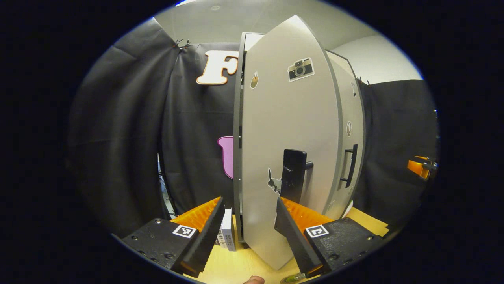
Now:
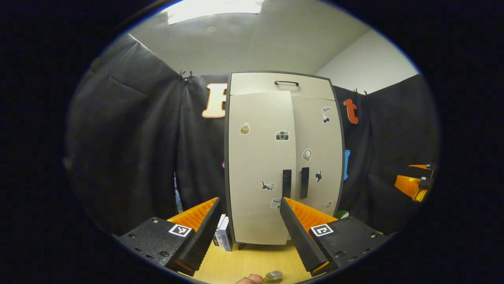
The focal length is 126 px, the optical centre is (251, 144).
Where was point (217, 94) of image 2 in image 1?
[217, 61]
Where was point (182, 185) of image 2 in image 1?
[168, 169]
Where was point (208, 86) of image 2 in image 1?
[207, 53]
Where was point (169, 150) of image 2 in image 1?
[152, 124]
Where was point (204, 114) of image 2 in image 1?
[199, 81]
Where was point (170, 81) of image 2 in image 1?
[164, 47]
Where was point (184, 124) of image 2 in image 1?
[173, 94]
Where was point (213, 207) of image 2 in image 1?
on the gripper
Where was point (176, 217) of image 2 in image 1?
on the gripper
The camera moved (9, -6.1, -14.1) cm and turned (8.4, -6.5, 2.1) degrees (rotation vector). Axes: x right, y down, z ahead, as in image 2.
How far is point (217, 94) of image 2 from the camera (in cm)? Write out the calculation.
In image 1: (217, 61)
Lens distortion: too large to triangulate
Estimated depth ≈ 81.7 cm
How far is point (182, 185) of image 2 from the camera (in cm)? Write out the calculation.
In image 1: (168, 169)
Lens distortion: too large to triangulate
Estimated depth ≈ 70.9 cm
